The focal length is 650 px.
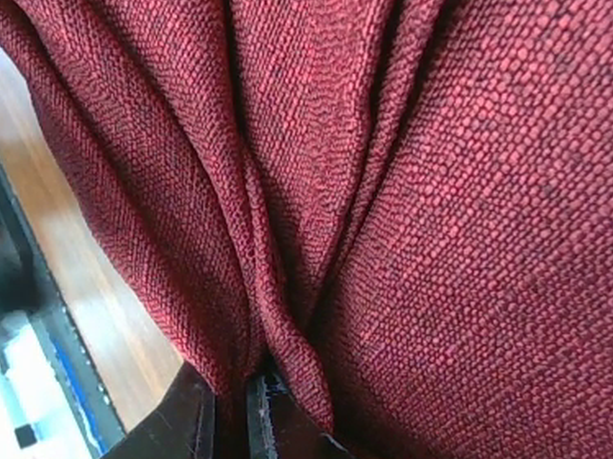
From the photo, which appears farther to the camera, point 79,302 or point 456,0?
point 79,302

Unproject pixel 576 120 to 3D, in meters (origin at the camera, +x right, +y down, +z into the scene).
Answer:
(0.028, -0.011, 0.071)

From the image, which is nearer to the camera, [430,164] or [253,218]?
[430,164]

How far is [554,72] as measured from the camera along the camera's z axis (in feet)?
0.233

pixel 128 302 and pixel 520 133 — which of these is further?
pixel 128 302

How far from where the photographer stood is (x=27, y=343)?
1.804 feet

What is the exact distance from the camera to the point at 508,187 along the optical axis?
0.259 feet

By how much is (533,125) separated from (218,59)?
56mm

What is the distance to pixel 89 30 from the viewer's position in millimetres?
115

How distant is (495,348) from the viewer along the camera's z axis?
88mm

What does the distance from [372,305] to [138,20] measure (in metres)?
0.064

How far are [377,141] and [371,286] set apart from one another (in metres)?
0.025

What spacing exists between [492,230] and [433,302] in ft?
0.052

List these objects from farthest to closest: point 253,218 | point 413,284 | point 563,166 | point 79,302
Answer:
point 79,302, point 253,218, point 413,284, point 563,166

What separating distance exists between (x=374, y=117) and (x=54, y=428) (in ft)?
1.808

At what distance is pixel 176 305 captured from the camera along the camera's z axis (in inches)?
4.63

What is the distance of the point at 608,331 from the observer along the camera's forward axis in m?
0.075

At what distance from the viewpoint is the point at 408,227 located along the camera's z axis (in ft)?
0.307

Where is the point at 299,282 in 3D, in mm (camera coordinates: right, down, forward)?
(-2, 10, 117)

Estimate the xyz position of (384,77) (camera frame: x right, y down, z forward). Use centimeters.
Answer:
(1.0, -2.0, 8.7)

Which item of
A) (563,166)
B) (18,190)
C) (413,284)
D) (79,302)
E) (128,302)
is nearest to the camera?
(563,166)

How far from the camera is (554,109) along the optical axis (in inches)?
2.84

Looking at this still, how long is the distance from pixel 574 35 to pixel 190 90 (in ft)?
0.211
